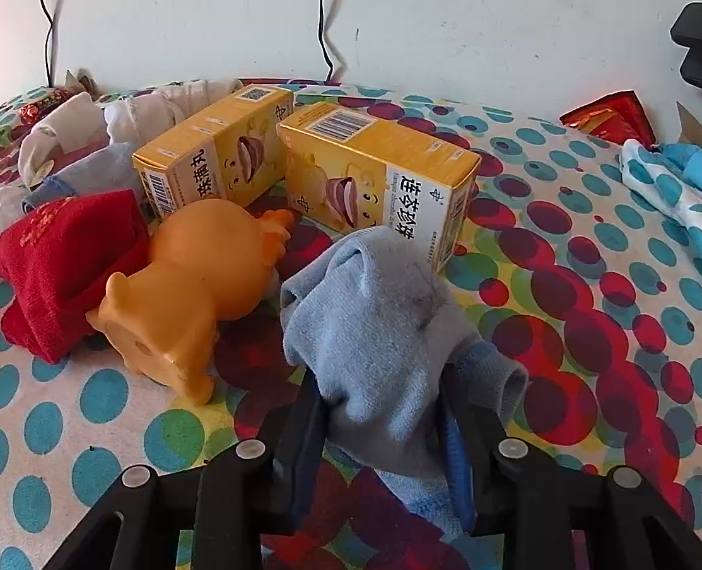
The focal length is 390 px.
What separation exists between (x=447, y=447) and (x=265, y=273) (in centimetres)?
8.3

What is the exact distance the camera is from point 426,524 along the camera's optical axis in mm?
101

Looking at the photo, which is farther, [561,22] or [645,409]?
[561,22]

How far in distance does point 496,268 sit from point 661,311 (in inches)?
3.71

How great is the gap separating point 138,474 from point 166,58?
14.88 inches

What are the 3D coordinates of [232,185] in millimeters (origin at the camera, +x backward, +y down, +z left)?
(-176, -47, 57)

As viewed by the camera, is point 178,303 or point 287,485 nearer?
point 287,485

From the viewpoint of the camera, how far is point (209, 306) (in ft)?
0.39

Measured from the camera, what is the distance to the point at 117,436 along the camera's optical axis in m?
0.12

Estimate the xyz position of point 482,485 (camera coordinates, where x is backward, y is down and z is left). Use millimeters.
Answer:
(-67, 40, -25)

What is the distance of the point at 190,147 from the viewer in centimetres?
14.7

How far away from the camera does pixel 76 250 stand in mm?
105

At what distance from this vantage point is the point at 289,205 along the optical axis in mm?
192

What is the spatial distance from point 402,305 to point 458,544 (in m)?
0.08

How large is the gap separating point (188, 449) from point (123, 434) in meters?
0.03

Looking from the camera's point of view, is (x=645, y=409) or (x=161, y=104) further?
(x=161, y=104)

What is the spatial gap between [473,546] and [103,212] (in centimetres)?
16.1

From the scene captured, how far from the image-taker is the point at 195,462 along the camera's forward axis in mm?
114

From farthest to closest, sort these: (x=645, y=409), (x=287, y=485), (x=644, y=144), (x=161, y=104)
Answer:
(x=644, y=144) > (x=161, y=104) > (x=645, y=409) > (x=287, y=485)

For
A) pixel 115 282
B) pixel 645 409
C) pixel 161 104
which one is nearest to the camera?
pixel 115 282

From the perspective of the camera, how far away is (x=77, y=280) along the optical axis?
0.11 m

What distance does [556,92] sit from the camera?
0.26m

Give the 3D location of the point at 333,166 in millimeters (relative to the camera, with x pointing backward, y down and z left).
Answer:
(-154, -48, 7)
